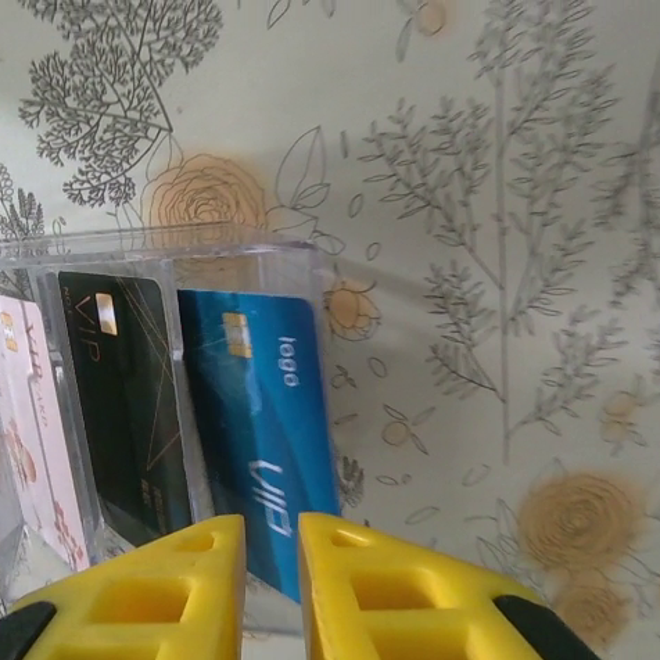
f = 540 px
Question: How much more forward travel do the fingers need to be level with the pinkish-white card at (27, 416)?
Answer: Something like 71 mm.

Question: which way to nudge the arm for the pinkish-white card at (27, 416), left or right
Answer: The answer is left.

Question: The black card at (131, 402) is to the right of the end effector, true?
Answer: No

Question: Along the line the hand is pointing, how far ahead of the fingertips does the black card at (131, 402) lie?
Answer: About 53 mm, forward only.

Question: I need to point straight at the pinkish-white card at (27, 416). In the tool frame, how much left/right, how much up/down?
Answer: Go 74 mm to the left and 22 mm down.

